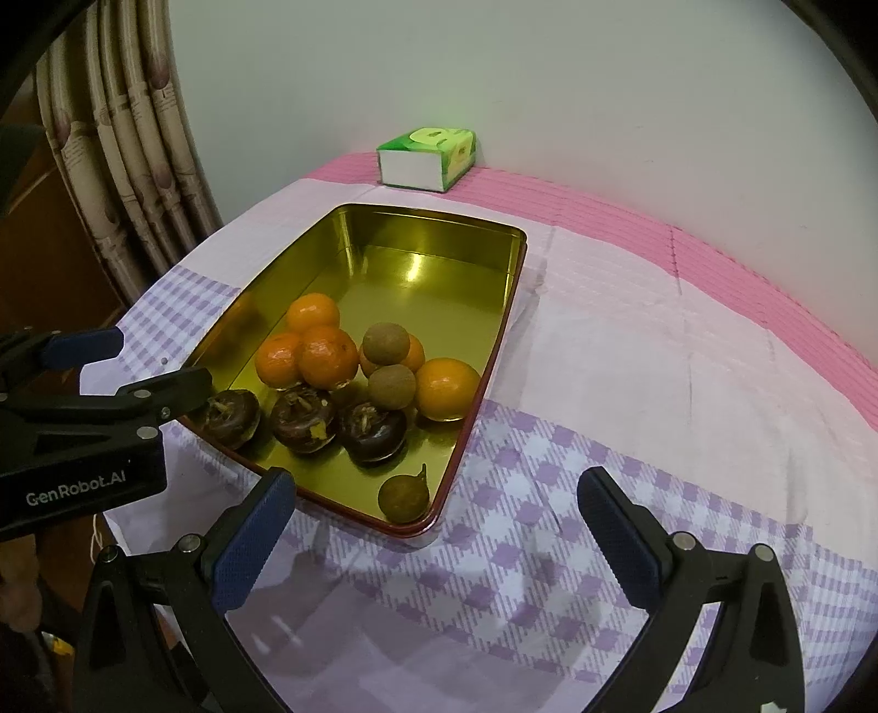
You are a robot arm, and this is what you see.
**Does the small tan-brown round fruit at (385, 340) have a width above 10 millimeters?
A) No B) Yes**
B) Yes

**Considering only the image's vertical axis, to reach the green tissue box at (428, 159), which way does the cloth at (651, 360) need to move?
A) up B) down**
A) up

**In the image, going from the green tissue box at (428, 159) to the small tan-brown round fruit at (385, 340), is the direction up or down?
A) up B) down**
B) down

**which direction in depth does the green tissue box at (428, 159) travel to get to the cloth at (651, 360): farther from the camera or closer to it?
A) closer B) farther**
A) closer

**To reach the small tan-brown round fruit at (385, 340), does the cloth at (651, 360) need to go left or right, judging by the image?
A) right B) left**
B) left

